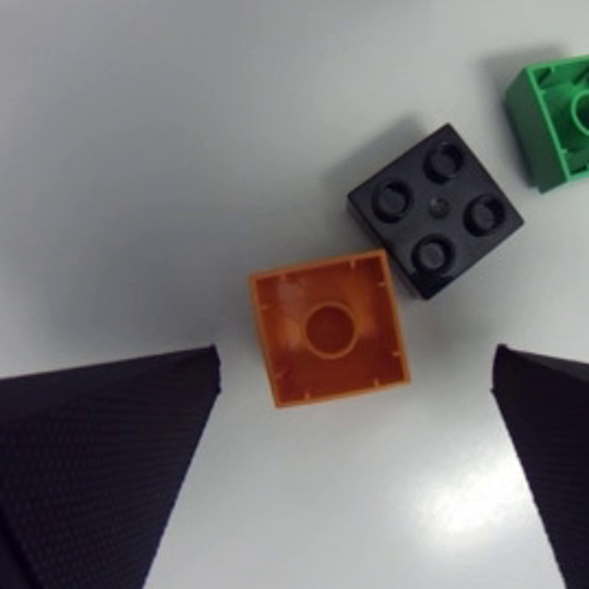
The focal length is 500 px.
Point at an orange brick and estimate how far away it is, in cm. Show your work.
Position in the image: (322, 301)
Edges: (316, 263), (341, 394)
Size in pixels = sqrt((341 - 316)^2 + (394 - 263)^2) = 133 px
Real size ≈ 3.2 cm
Distance from the camera = focal length * real size / size in pixels = 500 * 3.2 / 133 = 12.0 cm
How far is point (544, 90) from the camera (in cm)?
13.2
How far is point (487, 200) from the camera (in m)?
0.117
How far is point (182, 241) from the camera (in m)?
0.133
